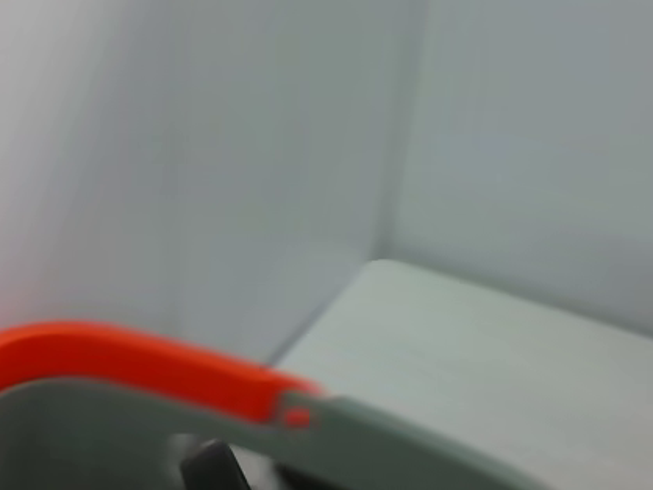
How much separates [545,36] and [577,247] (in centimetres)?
18.7

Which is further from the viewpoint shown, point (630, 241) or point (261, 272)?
point (630, 241)

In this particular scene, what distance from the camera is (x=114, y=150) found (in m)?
0.44

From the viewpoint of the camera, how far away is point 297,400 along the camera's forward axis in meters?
0.38

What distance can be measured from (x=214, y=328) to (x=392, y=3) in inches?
12.44

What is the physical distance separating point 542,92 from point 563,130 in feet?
0.12

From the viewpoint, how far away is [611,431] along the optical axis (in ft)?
2.29

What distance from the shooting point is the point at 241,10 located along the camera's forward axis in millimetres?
519

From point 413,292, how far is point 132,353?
469mm

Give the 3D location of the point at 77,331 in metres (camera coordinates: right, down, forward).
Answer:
(-0.104, 0.036, 0.396)

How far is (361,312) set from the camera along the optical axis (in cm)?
79.6

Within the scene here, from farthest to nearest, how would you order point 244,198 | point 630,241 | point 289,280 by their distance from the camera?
point 630,241, point 289,280, point 244,198

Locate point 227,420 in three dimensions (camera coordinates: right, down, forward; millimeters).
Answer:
(-41, 73, 397)

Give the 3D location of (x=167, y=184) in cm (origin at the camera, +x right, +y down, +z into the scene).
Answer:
(-8.3, -3.1, 49.3)

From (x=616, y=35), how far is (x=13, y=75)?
536 millimetres

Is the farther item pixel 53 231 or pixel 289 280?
pixel 289 280

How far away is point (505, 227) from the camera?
33.81 inches

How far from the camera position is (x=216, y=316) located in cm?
59.1

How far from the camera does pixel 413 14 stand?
798 mm

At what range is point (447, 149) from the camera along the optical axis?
0.85 meters

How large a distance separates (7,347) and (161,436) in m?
0.08

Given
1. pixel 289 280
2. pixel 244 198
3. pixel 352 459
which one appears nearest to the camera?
pixel 352 459

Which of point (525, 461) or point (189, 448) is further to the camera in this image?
point (525, 461)
